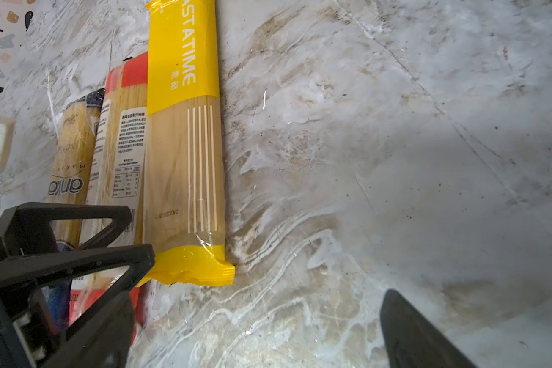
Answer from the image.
Centering the tool tip on the slim red pack at (121, 138) calls for a sideways translation of 14.4 cm left.
The approach depth from the fingertips to the slim red pack at (121, 138) is about 21.9 cm.
